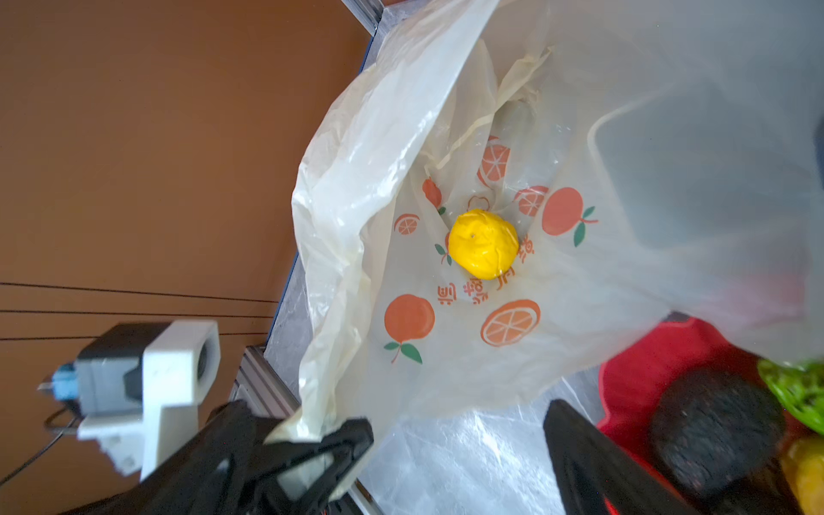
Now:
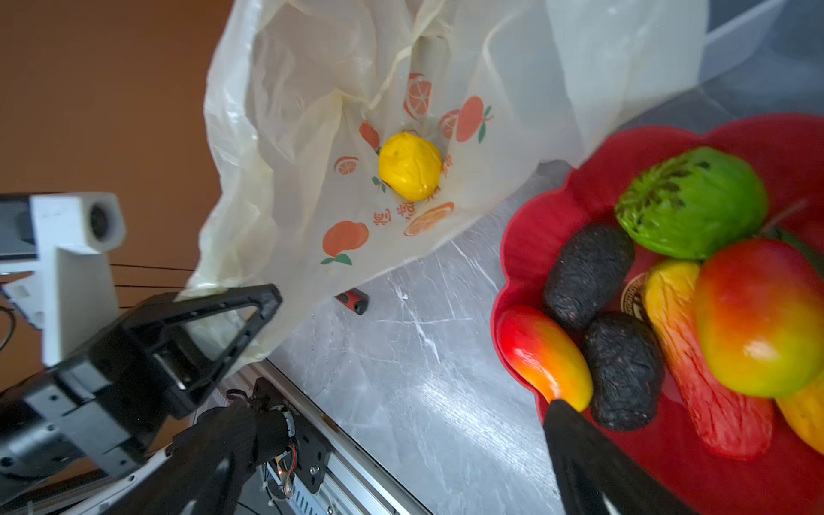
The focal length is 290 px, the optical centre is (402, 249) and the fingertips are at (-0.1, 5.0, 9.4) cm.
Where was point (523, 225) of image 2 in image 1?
[630, 353]
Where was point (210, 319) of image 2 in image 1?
[302, 464]
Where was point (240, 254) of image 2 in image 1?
[336, 388]
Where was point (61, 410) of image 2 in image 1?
out of view
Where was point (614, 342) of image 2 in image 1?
out of view
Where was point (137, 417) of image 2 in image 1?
out of view
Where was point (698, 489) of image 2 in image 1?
out of view
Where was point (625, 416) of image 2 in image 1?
out of view
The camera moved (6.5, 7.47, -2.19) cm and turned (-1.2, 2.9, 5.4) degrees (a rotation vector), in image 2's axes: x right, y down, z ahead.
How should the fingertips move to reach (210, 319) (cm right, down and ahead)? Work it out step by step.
Match in image 1: (302, 464)
Lens distortion: small
Without the rotation = (302, 464) rotated by (1.2, -2.9, -5.4) degrees = (308, 467)
Shift in y = 467 − 319 = 148 px
Pixels from centre = 467 − 249 = 218 px
Depth = (focal length × move down − pixels from centre × move ahead) / shift = (290 × 7.47 − 218 × (-2.19)) / 148 = (2166.3 − (-477.42)) / 148 = 2643.72 / 148 = 17.9 cm
Right of the camera ≈ -11.8 cm
Down from the camera ≈ 4.1 cm
Offset = (right, down, depth) − fingertips = (-11.8, 4.1, 17.9) − (-0.1, 5.0, 9.4) = (-11.7, -0.9, 8.5) cm
Between the fingers? no
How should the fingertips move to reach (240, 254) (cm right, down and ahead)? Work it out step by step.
Match in image 1: (336, 388)
Lens distortion: small
Without the rotation = (336, 388) rotated by (1.2, -2.9, -5.4) degrees = (334, 388)
Shift in y = 388 − 254 = 134 px
Pixels from centre = 388 − 249 = 139 px
Depth = (focal length × move down − pixels from centre × move ahead) / shift = (290 × 7.47 − 139 × (-2.19)) / 134 = (2166.3 − (-304.41)) / 134 = 2470.71 / 134 = 18.4 cm
Right of the camera = (x − centre x) × depth / focal length = (240 − 402) × 18.4 / 290 = -10.3 cm
Down from the camera = (y − centre y) × depth / focal length = (254 − 249) × 18.4 / 290 = 0.3 cm
Offset = (right, down, depth) − fingertips = (-10.3, 0.3, 18.4) − (-0.1, 5.0, 9.4) = (-10.2, -4.7, 9.0) cm
Between the fingers? no
